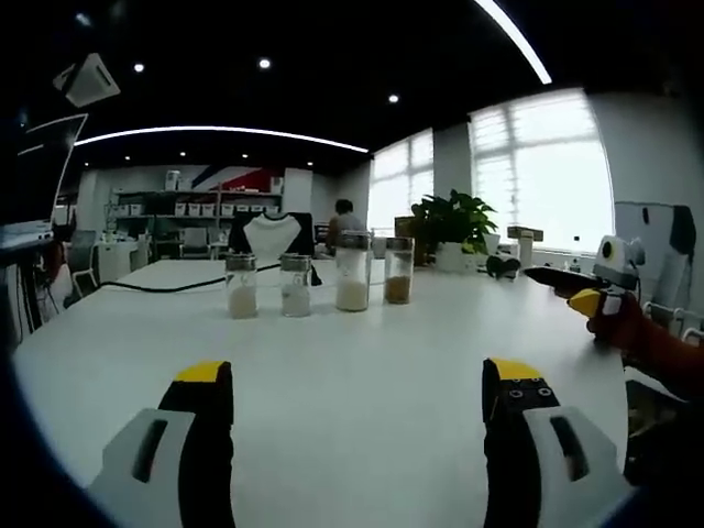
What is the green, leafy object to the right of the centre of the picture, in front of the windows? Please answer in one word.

Plant

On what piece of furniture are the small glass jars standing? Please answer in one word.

Table

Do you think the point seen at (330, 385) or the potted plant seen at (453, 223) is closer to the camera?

point seen at (330, 385)

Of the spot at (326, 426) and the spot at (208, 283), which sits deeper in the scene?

spot at (208, 283)

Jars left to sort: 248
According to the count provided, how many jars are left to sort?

There are 248 jars left to sort.

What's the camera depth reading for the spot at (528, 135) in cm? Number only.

173.7

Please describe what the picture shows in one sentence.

The picture shows a wide-angle view from between two gripper fingers of a white table holding four small glass jars and a leafy plant, in a room with large windows, shelves and a person in the background.

